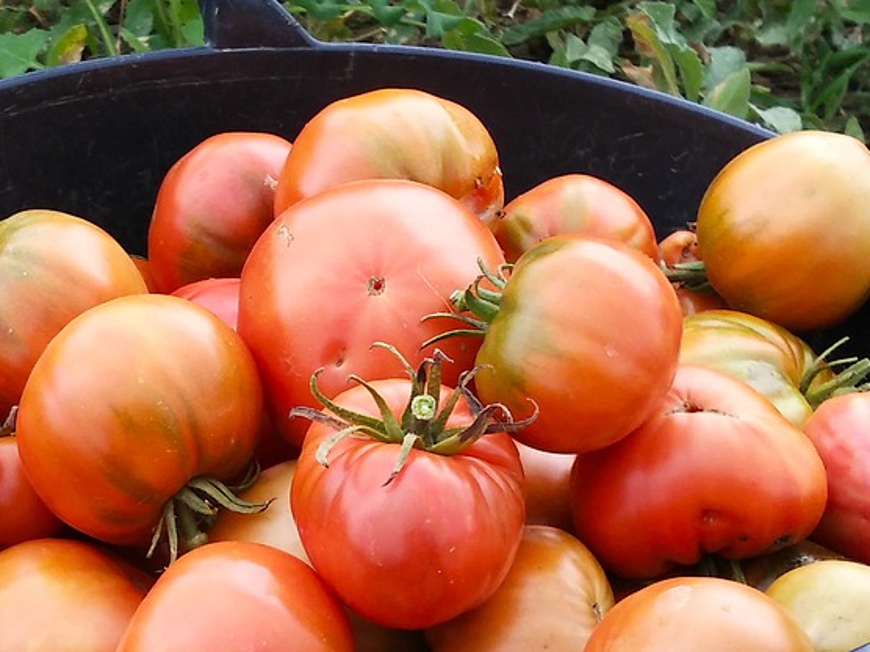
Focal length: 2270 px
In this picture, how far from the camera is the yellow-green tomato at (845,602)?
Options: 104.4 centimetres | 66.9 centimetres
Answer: 66.9 centimetres
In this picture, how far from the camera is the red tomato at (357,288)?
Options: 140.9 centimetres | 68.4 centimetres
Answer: 68.4 centimetres
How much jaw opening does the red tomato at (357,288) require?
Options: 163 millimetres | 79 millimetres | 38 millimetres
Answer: 79 millimetres
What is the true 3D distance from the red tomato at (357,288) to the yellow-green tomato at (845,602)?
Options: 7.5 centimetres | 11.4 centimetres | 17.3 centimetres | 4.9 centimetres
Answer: 17.3 centimetres
